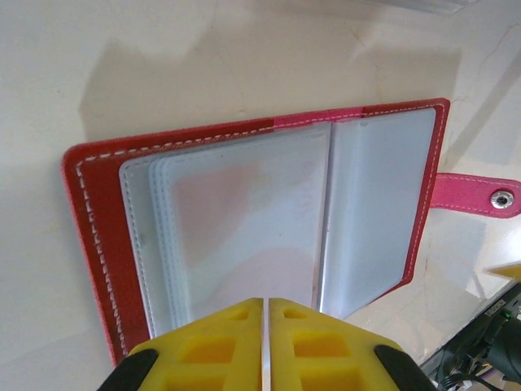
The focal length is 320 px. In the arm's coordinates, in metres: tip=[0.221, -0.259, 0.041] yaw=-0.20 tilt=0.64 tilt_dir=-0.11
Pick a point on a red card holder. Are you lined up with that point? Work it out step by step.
Red card holder: at (94, 220)
Spot straight below the gripper: (241, 290)
Gap right in the image: about -0.037 m
Gap up in the image: about 0.034 m
Image right, in the arm's axes = (cos(yaw), sin(yaw)) = (cos(-0.20), sin(-0.20)) = (0.980, -0.199)
Image up, in the arm's axes = (-sin(yaw), cos(yaw)) = (0.199, 0.980)
Move = gap right * image right + gap up * image up = -0.037 * (0.980, -0.199) + 0.034 * (0.199, 0.980) = (-0.029, 0.041) m
Target = tip + move = (0.221, -0.259) + (-0.029, 0.041) = (0.192, -0.218) m
Distance to move = sqrt((-0.029)^2 + 0.041^2) = 0.050 m
Lined up (within 0.02 m)? 0.050 >= 0.02, so no
